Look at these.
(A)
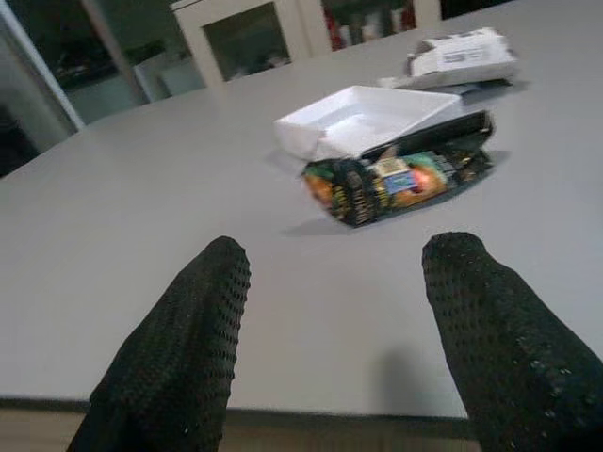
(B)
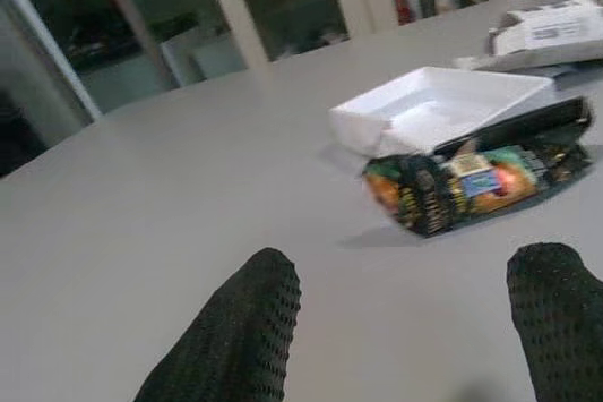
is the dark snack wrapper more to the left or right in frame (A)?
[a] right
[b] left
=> a
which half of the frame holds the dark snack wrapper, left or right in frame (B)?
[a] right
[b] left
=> a
